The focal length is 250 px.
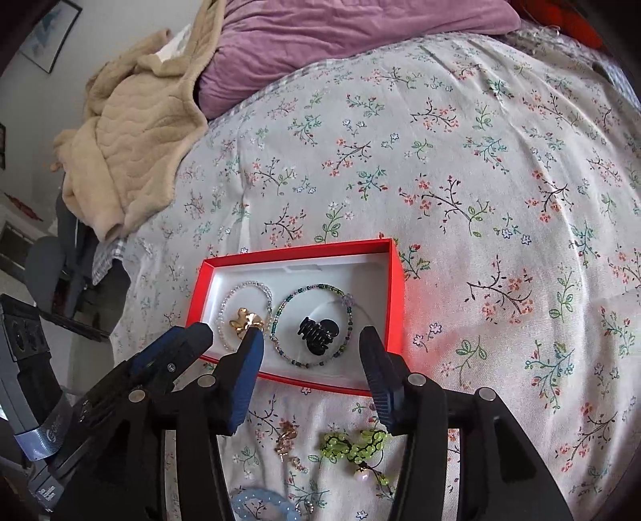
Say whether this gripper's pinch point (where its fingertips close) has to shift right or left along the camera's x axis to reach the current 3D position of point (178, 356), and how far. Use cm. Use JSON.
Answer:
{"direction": "left", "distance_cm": 8.2}

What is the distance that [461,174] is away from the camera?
18.3 cm

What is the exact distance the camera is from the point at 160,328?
0.319 meters

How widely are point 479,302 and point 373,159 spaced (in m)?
0.178

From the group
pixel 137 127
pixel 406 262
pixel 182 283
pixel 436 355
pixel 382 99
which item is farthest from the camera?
pixel 137 127

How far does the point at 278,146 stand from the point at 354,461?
35.7 centimetres

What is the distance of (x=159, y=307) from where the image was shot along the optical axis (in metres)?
0.345

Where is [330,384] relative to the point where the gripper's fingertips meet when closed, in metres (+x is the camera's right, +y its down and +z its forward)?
(0.009, 0.030, 0.004)

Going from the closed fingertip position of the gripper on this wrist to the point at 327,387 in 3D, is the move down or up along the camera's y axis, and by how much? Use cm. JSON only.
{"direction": "down", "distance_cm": 3.0}

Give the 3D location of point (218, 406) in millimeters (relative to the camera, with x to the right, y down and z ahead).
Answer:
(-31, 44, 68)

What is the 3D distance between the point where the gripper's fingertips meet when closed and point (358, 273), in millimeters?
59

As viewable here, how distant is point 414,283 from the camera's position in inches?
7.15

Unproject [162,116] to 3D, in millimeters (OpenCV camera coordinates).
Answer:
(-371, -380, 431)

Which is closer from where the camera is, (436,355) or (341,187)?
(436,355)

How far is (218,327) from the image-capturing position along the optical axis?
0.698 feet

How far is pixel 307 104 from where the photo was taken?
0.290 m

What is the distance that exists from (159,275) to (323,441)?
0.417 m

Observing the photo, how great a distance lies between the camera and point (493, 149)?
0.558 feet

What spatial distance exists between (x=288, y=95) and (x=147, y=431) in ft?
1.392

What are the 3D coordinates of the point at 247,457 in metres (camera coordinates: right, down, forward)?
(-0.064, 0.182, 0.183)

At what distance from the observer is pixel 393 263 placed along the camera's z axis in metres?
0.143

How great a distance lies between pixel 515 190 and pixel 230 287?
0.916 ft

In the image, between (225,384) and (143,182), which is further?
(143,182)

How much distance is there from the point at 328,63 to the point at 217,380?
20.10 inches

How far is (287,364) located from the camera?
16.9 cm

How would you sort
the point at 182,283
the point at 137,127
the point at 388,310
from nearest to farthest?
the point at 388,310 → the point at 182,283 → the point at 137,127
